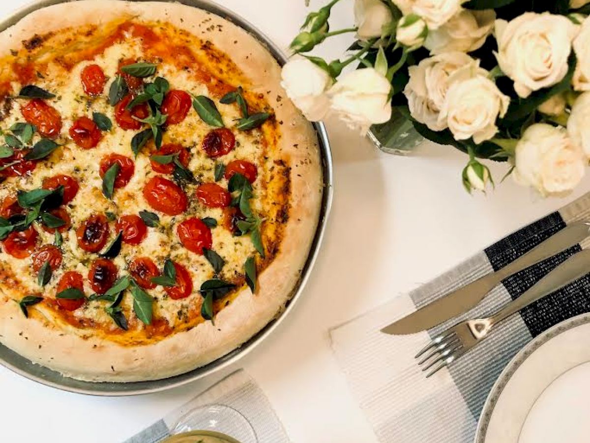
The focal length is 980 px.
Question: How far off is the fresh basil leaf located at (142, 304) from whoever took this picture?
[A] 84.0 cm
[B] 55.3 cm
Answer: A

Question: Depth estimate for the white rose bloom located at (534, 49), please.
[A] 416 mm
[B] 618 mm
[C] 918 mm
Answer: B

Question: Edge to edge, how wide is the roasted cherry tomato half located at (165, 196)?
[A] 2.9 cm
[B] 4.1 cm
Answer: A

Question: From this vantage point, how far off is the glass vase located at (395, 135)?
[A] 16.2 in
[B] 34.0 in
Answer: B

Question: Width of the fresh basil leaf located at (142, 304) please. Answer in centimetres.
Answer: 1.8 cm.

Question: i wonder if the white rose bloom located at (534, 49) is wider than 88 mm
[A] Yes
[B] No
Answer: B

